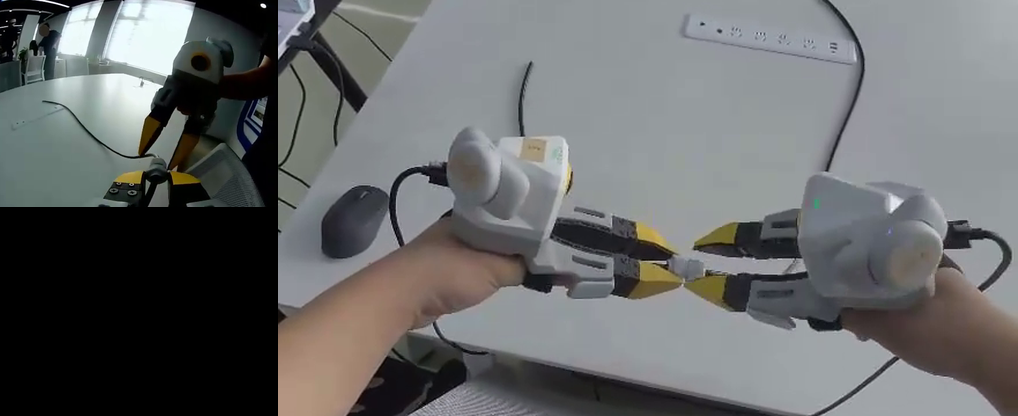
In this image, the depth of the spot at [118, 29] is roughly 2.624 m.
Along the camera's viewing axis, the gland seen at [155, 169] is 0.101 m out.
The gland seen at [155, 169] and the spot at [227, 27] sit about 2.620 m from each other.
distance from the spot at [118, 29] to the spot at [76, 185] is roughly 3.155 m
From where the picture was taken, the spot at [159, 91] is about 0.177 m away.
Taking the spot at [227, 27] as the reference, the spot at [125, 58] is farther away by 1.169 m.
